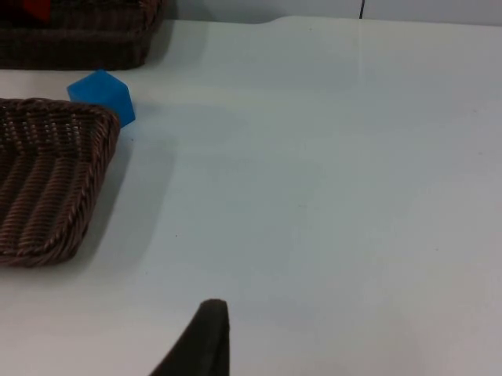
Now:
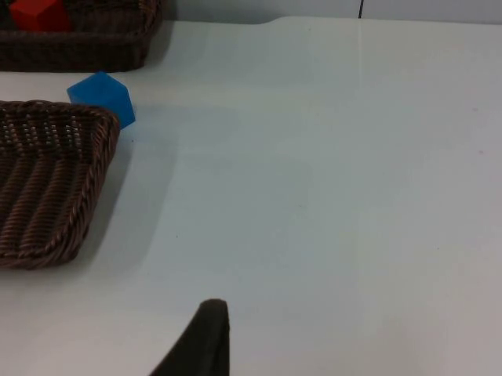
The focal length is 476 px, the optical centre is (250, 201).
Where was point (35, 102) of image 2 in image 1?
[35, 100]
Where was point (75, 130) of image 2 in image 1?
[75, 128]
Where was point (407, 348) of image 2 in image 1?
[406, 349]
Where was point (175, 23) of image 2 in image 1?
[175, 22]
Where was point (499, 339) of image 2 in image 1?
[498, 341]
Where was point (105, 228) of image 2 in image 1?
[104, 226]
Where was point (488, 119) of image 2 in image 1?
[488, 120]
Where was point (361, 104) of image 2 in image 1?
[362, 104]
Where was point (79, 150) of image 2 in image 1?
[79, 148]
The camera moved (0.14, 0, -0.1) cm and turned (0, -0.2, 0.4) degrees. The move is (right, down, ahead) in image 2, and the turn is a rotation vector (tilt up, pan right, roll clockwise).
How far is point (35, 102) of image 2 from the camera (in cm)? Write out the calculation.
In image 1: (35, 100)
Lens distortion: small
Corrected for the turn = (35, 100) rotated by (0, 0.2, -0.4) degrees = (36, 102)
Parallax in x = 36 - 35 = 1 px, too small to triangulate
Depth by eye ≈ 50.8 cm
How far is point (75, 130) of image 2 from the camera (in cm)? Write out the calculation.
In image 1: (75, 128)
Lens distortion: small
Corrected for the turn = (75, 128) rotated by (0, 0.2, -0.4) degrees = (76, 129)
Parallax in x = 76 - 75 = 1 px, too small to triangulate
Depth by eye ≈ 51.0 cm
